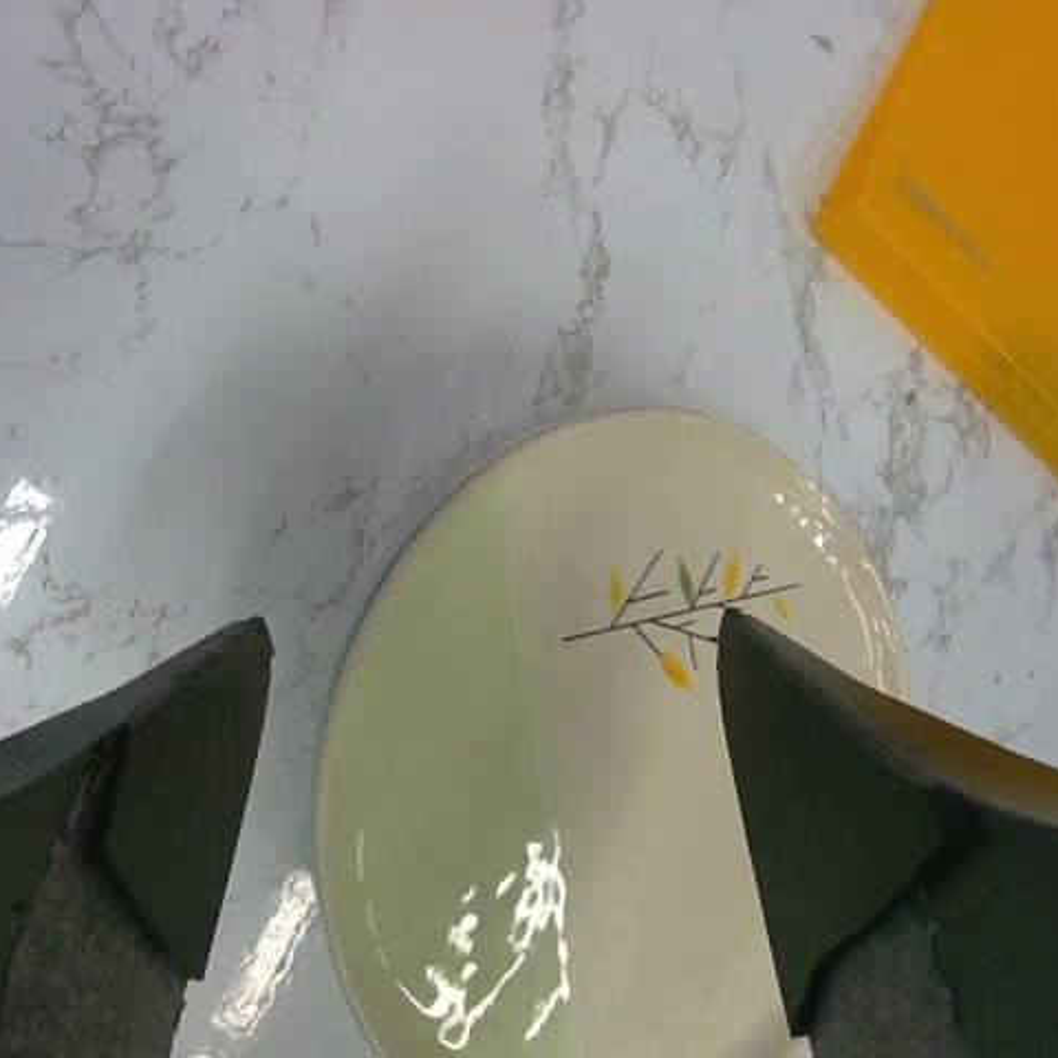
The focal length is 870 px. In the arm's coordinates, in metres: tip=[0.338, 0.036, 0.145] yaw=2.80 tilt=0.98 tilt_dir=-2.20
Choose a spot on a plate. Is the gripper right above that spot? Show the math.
Plate: at (538, 891)
Going straight down, the gripper lands at: (385, 620)
Error right in the image ≈ 0.046 m
Error up in the image ≈ -0.077 m
Image right, in the arm's axes = (cos(yaw), sin(yaw)) = (cos(2.80), sin(2.80)) = (-0.942, 0.335)
Image up, in the arm's axes = (-sin(yaw), cos(yaw)) = (-0.335, -0.942)
Move = error right · image right + error up · image up = 0.046 · (-0.942, 0.335) + (-0.077) · (-0.335, -0.942) = (-0.018, 0.088) m
Target = tip + move = (0.338, 0.036) + (-0.018, 0.088) = (0.320, 0.124) m
Length of the move = √((-0.018)² + 0.088²) = 0.090 m
Lined up (within 0.02 m)? 0.090 ≥ 0.02, so no
